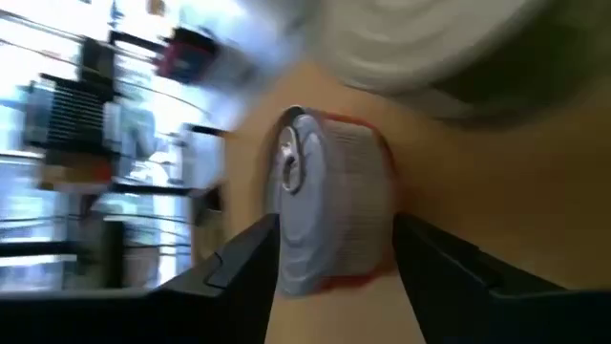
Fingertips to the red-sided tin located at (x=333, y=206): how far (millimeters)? Approx. 7 mm
